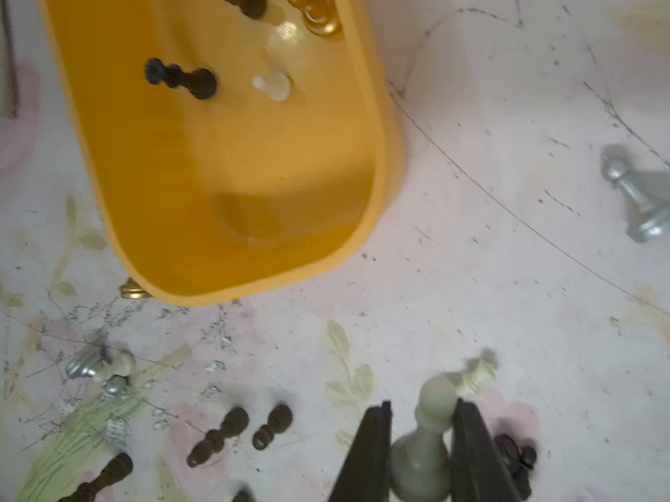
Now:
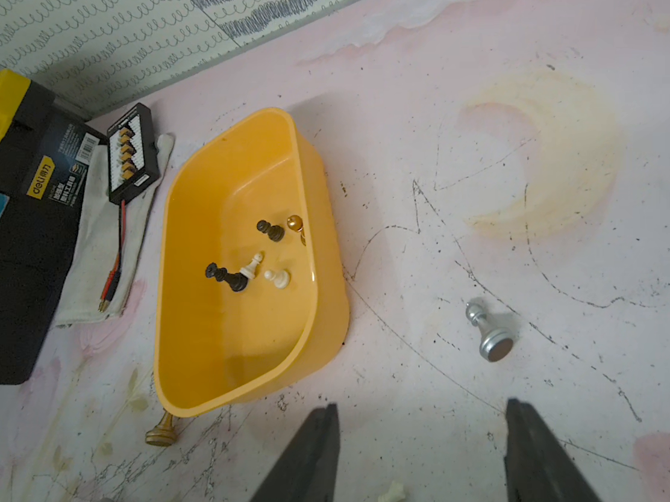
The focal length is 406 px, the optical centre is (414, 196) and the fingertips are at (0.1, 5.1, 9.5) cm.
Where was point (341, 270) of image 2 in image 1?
[384, 81]
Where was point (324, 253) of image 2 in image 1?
[380, 66]
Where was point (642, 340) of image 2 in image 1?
out of view
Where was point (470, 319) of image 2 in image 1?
[608, 179]
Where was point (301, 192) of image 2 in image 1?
out of view
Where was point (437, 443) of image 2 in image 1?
[537, 322]
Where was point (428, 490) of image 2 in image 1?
[522, 369]
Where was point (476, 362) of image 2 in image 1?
[604, 234]
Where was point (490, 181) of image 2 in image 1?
out of view
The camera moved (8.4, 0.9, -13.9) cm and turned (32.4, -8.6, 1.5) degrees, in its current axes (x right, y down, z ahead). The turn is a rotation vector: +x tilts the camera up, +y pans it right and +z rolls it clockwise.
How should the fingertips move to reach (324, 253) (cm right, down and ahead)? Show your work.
Same point in image 1: (380, 66)
Lens distortion: small
Corrected for the turn = (380, 66) rotated by (-32.4, 8.6, -1.5) degrees = (442, 303)
Disparity in x = 442 - 324 = 118 px
Pixels from centre = 442 - 414 = 28 px
Depth = (focal length × move right - pixels from centre × move ahead) / disparity = (406 × 8.4 - 28 × (-13.9)) / 118 = (3410.4 - (-389.2)) / 118 = 3799.6 / 118 = 32.2 cm
Right of the camera ≈ -7.1 cm
Down from the camera ≈ 4.3 cm
From the fingertips = (right, down, depth) - fingertips = (-7.1, 4.3, 32.2) - (0.1, 5.1, 9.5) = (-7.2, -0.8, 22.7) cm
Between the fingers? no
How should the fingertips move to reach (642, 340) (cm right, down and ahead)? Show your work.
Same point in image 1: out of view, so can't triangulate
Depth by eye ≈ 25.4 cm
Right of the camera ≈ 14.3 cm
Down from the camera ≈ 8.5 cm
From the fingertips = (right, down, depth) - fingertips = (14.3, 8.5, 25.4) - (0.1, 5.1, 9.5) = (14.2, 3.4, 15.9) cm
Between the fingers? no
